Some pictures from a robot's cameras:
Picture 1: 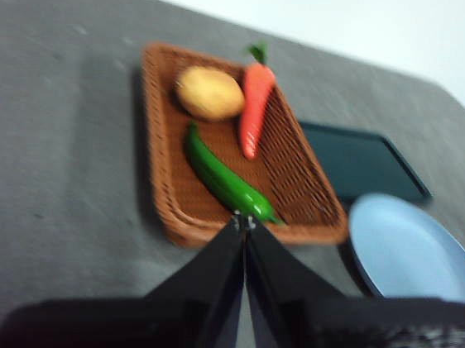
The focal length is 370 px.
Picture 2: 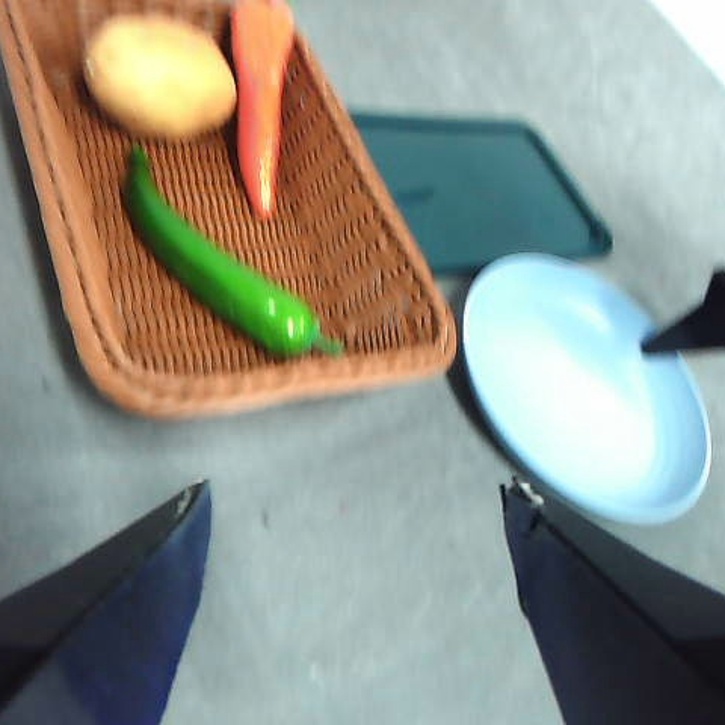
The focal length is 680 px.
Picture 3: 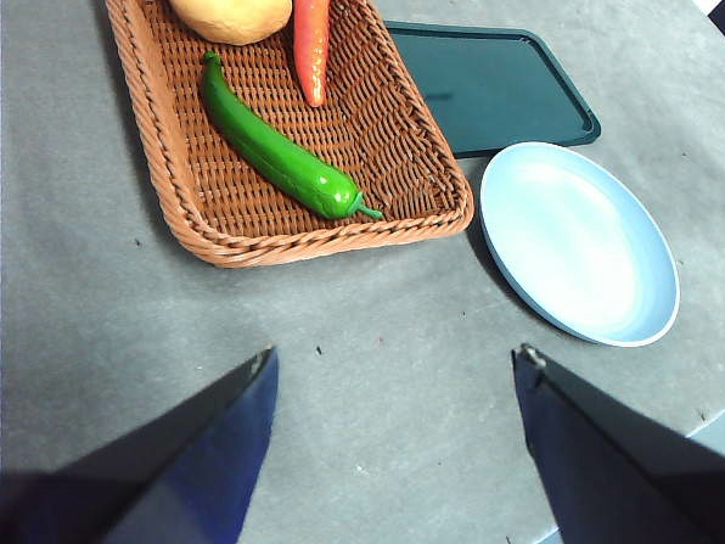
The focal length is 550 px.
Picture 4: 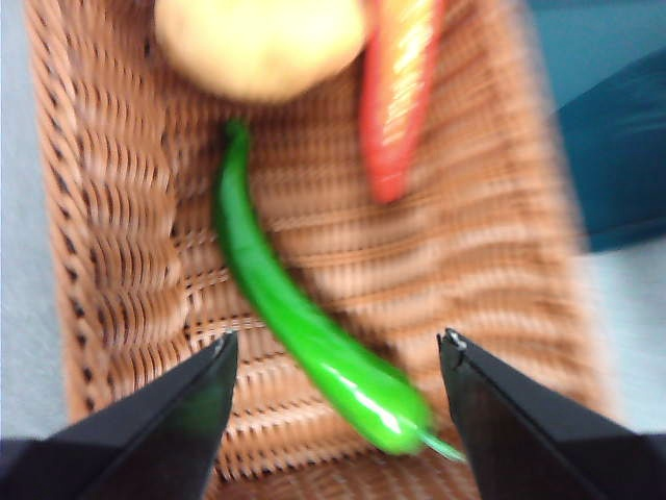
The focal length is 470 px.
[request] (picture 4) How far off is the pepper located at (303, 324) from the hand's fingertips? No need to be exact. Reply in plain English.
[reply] I'd put it at 7 centimetres.
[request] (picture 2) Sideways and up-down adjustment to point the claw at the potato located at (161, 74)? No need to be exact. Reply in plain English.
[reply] Roughly 11 centimetres left and 9 centimetres up.
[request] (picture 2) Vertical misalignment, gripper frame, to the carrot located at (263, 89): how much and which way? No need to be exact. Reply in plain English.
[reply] A correction of 8 centimetres up.
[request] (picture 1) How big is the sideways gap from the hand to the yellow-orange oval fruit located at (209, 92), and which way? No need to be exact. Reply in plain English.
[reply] 4 centimetres left.
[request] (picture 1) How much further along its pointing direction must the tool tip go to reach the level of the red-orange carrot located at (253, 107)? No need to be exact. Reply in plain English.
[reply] About 35 centimetres.
